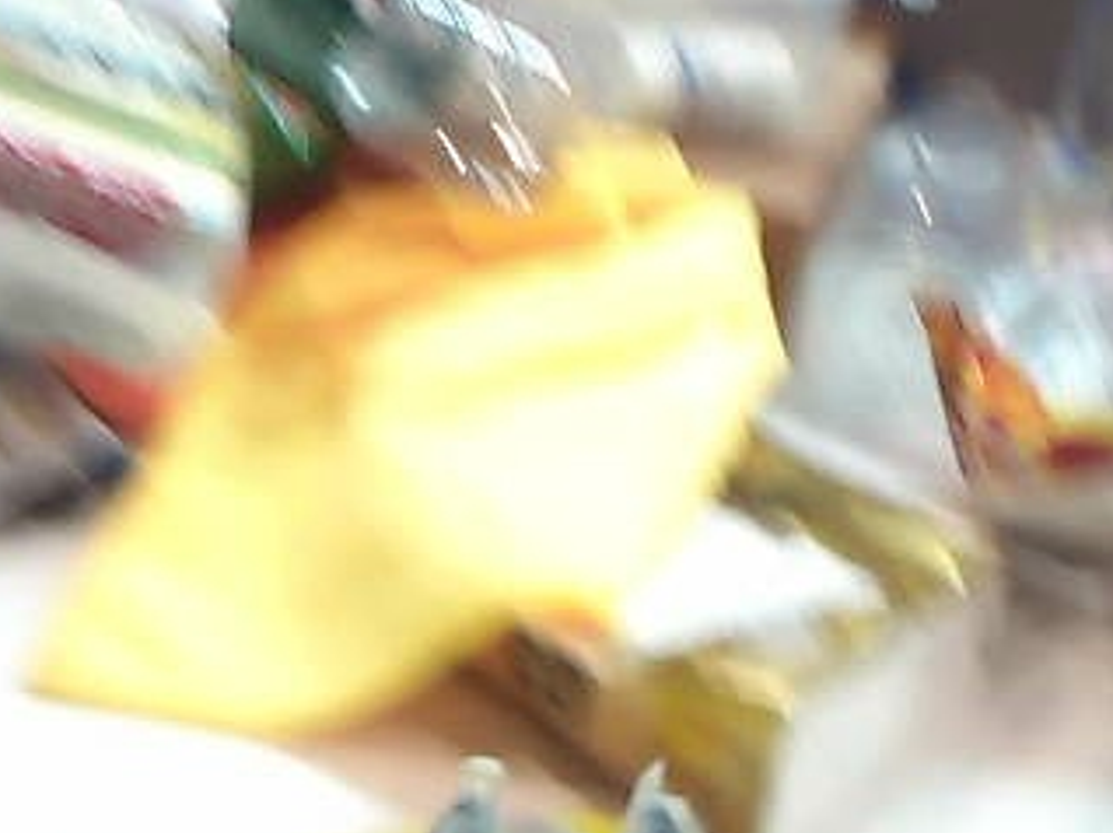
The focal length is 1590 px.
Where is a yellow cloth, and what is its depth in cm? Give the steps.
Location: (460, 411)
Edges: (270, 732), (632, 137)
Size in the image = √((632 - 270)² + (732 - 137)²) = 696 px
Actual size ≈ 21.2 cm
Distance from the camera = focal length · actual size / size in the image = 1590 · 21.2 / 696 = 48.4 cm
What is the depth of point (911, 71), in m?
0.749
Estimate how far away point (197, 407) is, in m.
0.492
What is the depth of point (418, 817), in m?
0.387
